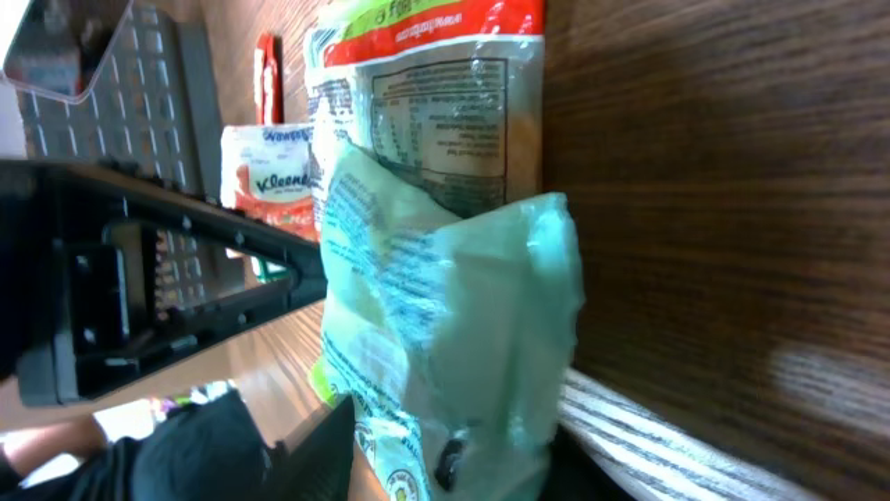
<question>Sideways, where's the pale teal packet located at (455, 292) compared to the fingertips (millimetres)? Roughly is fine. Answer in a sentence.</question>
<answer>Measured sideways from the fingers, the position of the pale teal packet located at (455, 292) is 3 millimeters to the right.</answer>
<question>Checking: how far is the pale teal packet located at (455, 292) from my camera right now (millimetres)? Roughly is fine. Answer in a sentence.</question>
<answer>The camera sees the pale teal packet located at (455, 292) at a depth of 81 millimeters.</answer>
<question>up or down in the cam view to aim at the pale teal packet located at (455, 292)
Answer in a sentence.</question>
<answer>For pointing at the pale teal packet located at (455, 292), the required shift in the wrist image is up.</answer>
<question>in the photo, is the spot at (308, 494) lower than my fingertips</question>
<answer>Yes.</answer>
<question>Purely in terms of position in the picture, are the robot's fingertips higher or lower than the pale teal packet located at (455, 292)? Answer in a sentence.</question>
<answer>The robot's fingertips are lower in the picture.</answer>
